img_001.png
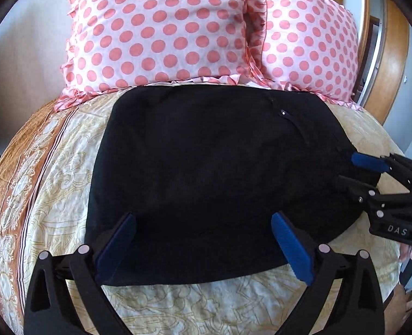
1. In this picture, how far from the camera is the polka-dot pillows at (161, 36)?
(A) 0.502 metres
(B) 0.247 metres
(B)
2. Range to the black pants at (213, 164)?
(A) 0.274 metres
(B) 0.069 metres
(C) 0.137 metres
(C)
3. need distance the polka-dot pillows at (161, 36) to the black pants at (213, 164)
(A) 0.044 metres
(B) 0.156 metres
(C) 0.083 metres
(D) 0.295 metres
(D)
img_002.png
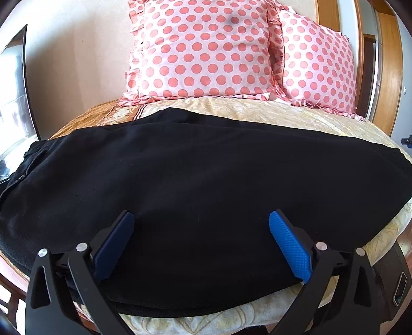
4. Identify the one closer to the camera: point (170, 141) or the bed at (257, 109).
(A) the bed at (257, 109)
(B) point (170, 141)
(B)
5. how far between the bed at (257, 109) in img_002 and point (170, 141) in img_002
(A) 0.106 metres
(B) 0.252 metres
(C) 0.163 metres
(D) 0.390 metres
(B)
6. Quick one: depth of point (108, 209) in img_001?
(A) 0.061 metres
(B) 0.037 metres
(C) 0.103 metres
(C)
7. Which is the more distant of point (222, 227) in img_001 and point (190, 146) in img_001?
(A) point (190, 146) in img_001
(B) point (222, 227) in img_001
(A)
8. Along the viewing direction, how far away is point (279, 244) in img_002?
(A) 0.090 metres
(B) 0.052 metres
(A)
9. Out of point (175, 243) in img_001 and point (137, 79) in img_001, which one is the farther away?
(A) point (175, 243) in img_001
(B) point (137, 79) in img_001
(B)
